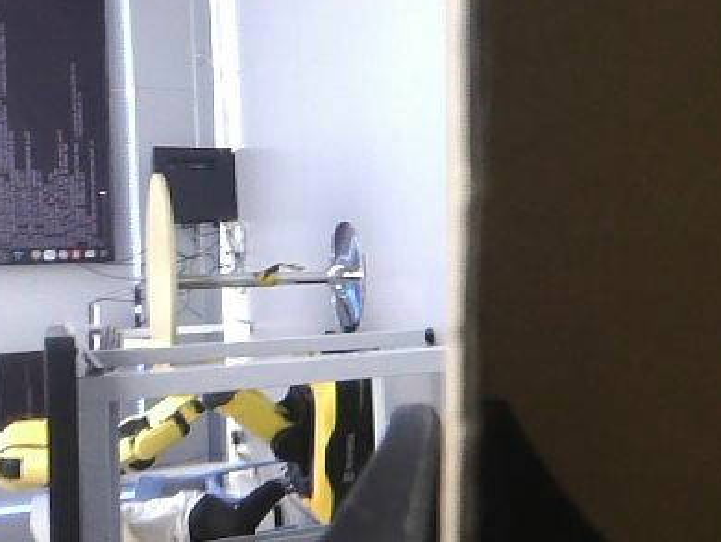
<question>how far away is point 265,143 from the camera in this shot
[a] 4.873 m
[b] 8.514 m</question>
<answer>a</answer>
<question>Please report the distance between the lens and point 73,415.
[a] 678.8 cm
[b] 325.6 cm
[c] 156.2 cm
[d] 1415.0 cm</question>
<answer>c</answer>
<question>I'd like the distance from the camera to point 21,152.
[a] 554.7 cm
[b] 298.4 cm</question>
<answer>a</answer>
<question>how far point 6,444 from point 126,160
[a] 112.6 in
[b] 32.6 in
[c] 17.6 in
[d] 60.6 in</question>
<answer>a</answer>
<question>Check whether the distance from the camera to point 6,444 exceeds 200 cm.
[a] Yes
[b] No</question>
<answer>a</answer>
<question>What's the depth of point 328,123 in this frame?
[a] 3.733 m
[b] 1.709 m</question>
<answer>a</answer>
